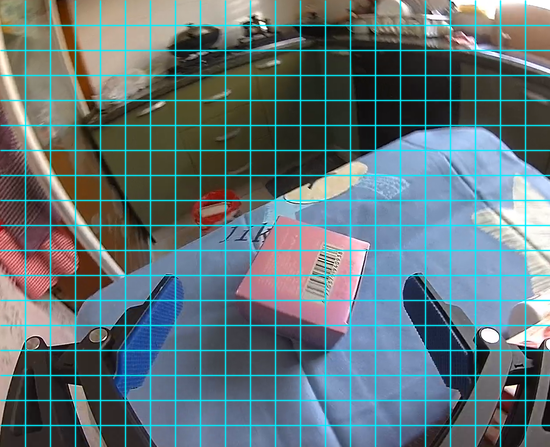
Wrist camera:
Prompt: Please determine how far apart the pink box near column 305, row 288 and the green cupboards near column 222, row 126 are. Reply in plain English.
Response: Just about 128.4 centimetres.

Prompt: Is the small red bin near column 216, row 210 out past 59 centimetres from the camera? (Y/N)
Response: Y

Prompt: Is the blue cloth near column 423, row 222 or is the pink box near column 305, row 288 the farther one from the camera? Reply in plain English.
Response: The blue cloth sits farther back.

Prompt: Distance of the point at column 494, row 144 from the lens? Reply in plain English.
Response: Depth: 31.0 centimetres.

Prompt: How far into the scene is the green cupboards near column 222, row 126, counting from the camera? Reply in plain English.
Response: Maybe 130.7 centimetres.

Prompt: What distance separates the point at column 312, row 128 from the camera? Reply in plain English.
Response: The depth is 157.9 centimetres.

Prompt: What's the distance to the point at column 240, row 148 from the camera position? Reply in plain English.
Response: Somewhere near 142.4 centimetres.

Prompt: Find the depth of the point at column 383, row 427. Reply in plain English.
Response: It's roughly 14.1 centimetres from the lens.

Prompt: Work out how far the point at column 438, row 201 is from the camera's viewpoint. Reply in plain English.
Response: Close to 27.4 centimetres.

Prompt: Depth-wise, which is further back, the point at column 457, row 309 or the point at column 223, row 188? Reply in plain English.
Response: Probably the point at column 223, row 188.

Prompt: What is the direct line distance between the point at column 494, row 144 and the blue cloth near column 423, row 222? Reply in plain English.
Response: I get 22.7 centimetres.

